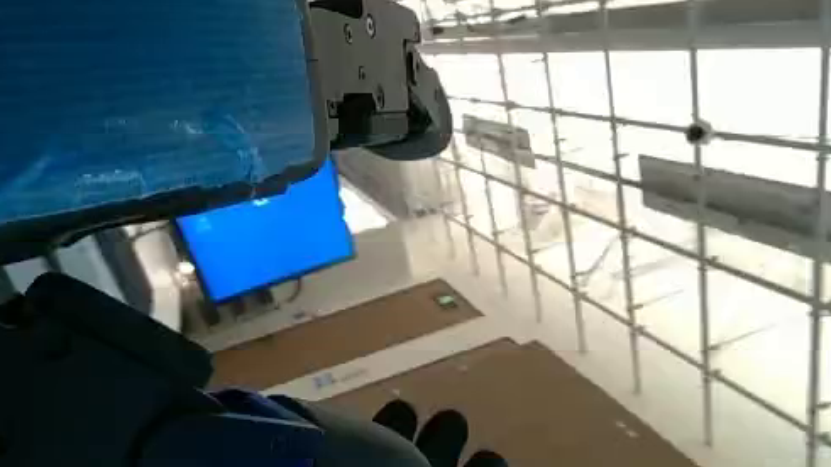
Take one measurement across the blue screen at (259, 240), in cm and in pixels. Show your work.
Physical span ≈ 33.0 cm
Endpoints: (195, 267), (344, 207)
Apparent span = sqrt((344 - 195)^2 + (267 - 207)^2) = 161 px
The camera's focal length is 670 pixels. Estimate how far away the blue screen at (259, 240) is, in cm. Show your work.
Distance = focal length * physical span / apparent span = 670 * 33.0 / 161 = 137.3 cm
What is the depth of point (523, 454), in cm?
281.6
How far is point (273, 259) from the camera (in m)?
1.39
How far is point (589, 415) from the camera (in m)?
2.97
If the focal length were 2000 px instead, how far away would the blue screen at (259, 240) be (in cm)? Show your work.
Distance = focal length * physical span / apparent span = 2000 * 33.0 / 161 = 409.9 cm
